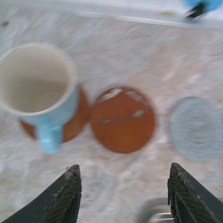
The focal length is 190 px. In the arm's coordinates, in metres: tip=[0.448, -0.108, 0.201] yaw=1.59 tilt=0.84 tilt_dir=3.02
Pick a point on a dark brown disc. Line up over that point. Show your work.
Dark brown disc: pixel (123, 119)
Spot straight below the gripper: (104, 176)
Error right in the picture ≈ 0.028 m
Error up in the picture ≈ 0.085 m
Picture right, in the arm's axes = (cos(yaw), sin(yaw)) = (cos(1.59), sin(1.59)) = (-0.019, 1.000)
Picture up, in the arm's axes = (-sin(yaw), cos(yaw)) = (-1.000, -0.019)
Move = error right × picture right + error up × picture up = 0.028 × (-0.019, 1.000) + 0.085 × (-1.000, -0.019) = (-0.086, 0.026) m
Target = tip + move = (0.448, -0.108) + (-0.086, 0.026) = (0.362, -0.082) m
Length of the move = √((-0.086)² + 0.026²) = 0.090 m
Lined up to begin with (within 0.02 m)? 0.090 ≥ 0.02, so no
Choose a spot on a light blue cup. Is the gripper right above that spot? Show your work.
Light blue cup: pixel (34, 89)
Spot straight below the gripper: (104, 176)
Error right in the picture ≈ -0.101 m
Error up in the picture ≈ 0.112 m
Picture right, in the arm's axes = (cos(yaw), sin(yaw)) = (cos(1.59), sin(1.59)) = (-0.019, 1.000)
Picture up, in the arm's axes = (-sin(yaw), cos(yaw)) = (-1.000, -0.019)
Move = error right × picture right + error up × picture up = -0.101 × (-0.019, 1.000) + 0.112 × (-1.000, -0.019) = (-0.110, -0.103) m
Target = tip + move = (0.448, -0.108) + (-0.110, -0.103) = (0.338, -0.211) m
Length of the move = √((-0.110)² + (-0.103)²) = 0.151 m
Lined up (within 0.02 m)? 0.151 ≥ 0.02, so no
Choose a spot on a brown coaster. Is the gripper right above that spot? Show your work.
Brown coaster: pixel (77, 120)
Spot straight below the gripper: (104, 176)
Error right in the picture ≈ -0.042 m
Error up in the picture ≈ 0.081 m
Picture right, in the arm's axes = (cos(yaw), sin(yaw)) = (cos(1.59), sin(1.59)) = (-0.019, 1.000)
Picture up, in the arm's axes = (-sin(yaw), cos(yaw)) = (-1.000, -0.019)
Move = error right × picture right + error up × picture up = -0.042 × (-0.019, 1.000) + 0.081 × (-1.000, -0.019) = (-0.080, -0.044) m
Target = tip + move = (0.448, -0.108) + (-0.080, -0.044) = (0.368, -0.152) m
Length of the move = √((-0.080)² + (-0.044)²) = 0.091 m
Lined up (within 0.02 m)? 0.091 ≥ 0.02, so no
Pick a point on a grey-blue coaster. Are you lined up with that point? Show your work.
Grey-blue coaster: pixel (198, 129)
Spot straight below the gripper: (104, 176)
Error right in the picture ≈ 0.155 m
Error up in the picture ≈ 0.073 m
Picture right, in the arm's axes = (cos(yaw), sin(yaw)) = (cos(1.59), sin(1.59)) = (-0.019, 1.000)
Picture up, in the arm's axes = (-sin(yaw), cos(yaw)) = (-1.000, -0.019)
Move = error right × picture right + error up × picture up = 0.155 × (-0.019, 1.000) + 0.073 × (-1.000, -0.019) = (-0.076, 0.154) m
Target = tip + move = (0.448, -0.108) + (-0.076, 0.154) = (0.372, 0.046) m
Length of the move = √((-0.076)² + 0.154²) = 0.172 m
Lined up (within 0.02 m)? 0.172 ≥ 0.02, so no
